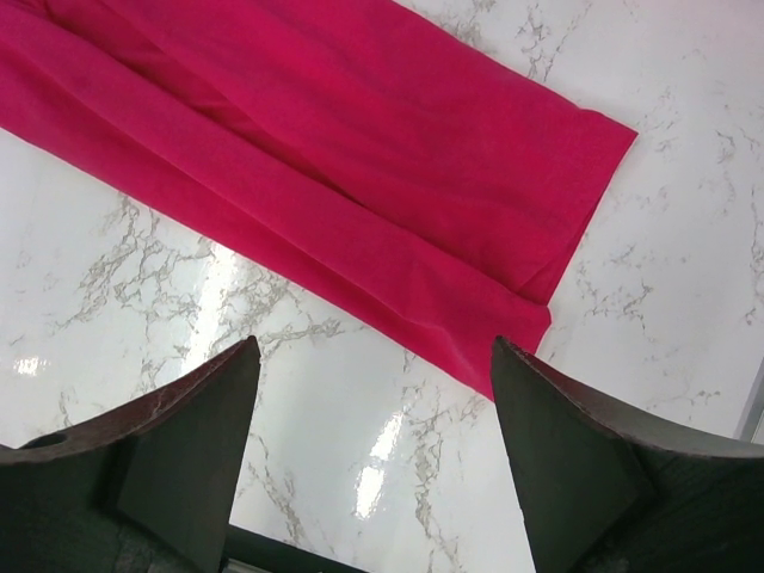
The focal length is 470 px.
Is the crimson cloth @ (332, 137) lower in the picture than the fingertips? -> no
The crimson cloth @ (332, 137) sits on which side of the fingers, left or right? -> left
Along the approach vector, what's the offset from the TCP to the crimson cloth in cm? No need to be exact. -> around 19 cm
